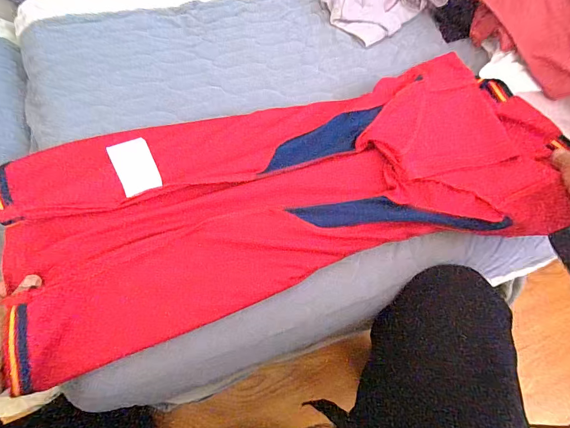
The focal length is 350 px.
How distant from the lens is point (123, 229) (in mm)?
363

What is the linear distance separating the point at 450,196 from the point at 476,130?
117 mm

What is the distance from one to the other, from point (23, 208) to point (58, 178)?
43 millimetres

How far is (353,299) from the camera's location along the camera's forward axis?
40.6 centimetres

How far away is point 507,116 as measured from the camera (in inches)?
18.20

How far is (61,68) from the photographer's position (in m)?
0.43

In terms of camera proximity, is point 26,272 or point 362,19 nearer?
point 26,272

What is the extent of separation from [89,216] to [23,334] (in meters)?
0.12

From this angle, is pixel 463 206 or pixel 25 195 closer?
pixel 25 195

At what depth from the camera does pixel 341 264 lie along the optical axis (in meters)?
0.39

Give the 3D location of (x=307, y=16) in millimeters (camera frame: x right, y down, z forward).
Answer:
(33, -300, 529)

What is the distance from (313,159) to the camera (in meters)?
0.42

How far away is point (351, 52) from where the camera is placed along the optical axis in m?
0.52

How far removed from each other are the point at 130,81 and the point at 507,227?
49.3 centimetres

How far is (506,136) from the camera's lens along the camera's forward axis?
1.471 ft

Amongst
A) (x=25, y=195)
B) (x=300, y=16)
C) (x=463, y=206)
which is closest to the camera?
(x=25, y=195)

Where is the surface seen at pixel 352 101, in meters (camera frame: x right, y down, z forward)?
(0.088, -0.146, 0.453)

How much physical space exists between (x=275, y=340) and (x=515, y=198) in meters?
0.32

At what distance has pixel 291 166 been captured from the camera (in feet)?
1.36

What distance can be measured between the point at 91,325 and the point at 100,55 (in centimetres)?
34.2

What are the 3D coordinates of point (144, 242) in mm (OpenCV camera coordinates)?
(-149, 31, 365)

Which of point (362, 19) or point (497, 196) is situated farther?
point (362, 19)

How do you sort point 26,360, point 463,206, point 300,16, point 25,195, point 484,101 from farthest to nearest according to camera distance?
point 300,16
point 484,101
point 463,206
point 25,195
point 26,360
